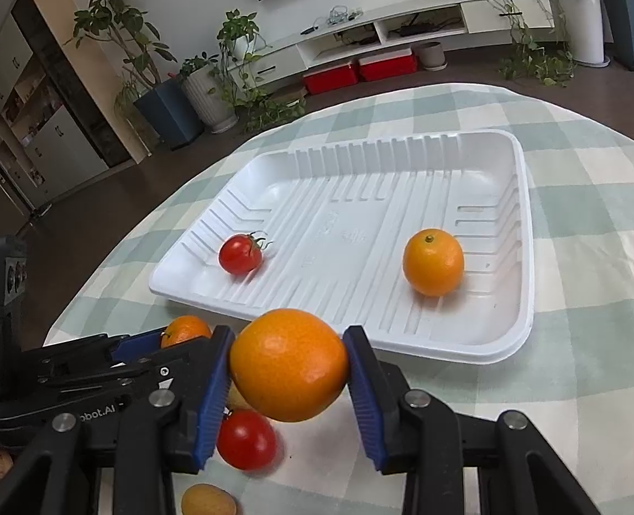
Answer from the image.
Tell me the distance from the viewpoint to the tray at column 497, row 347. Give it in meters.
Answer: 0.129m.
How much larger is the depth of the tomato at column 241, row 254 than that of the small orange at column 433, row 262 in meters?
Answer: 0.084m.
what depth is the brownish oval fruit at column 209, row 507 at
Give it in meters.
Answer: 0.125m.
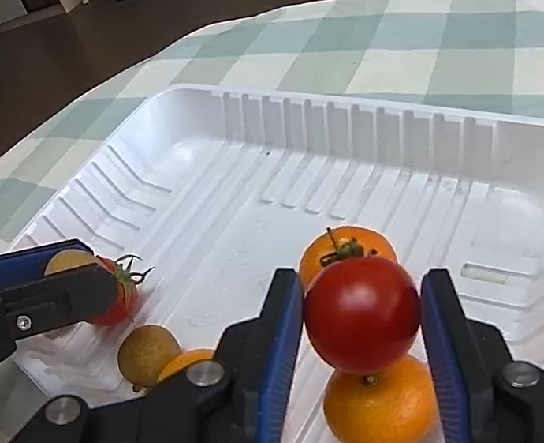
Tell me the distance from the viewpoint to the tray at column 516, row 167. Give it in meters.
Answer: 0.206m.
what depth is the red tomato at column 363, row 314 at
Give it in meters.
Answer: 0.102m.
